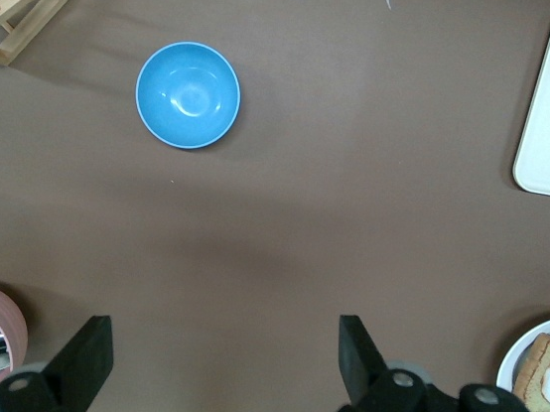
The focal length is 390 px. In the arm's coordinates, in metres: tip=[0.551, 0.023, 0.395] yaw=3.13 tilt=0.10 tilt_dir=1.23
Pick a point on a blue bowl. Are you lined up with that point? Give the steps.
Blue bowl: pixel (187, 88)
Where the gripper would land: (253, 171)
Offset right in the image ≈ -0.088 m
Offset up in the image ≈ 0.117 m
Image right, in the arm's axes = (cos(yaw), sin(yaw)) = (cos(3.13), sin(3.13)) = (-1.000, 0.012)
Image up, in the arm's axes = (-sin(yaw), cos(yaw)) = (-0.012, -1.000)
Move = offset right × image right + offset up × image up = -0.088 × (-1.000, 0.012) + 0.117 × (-0.012, -1.000) = (0.087, -0.118) m
Target = tip + move = (0.551, 0.023) + (0.087, -0.118) = (0.638, -0.095) m
Distance to move = √(0.087² + (-0.118)²) = 0.147 m
Lined up (within 0.02 m)? 0.147 ≥ 0.02, so no
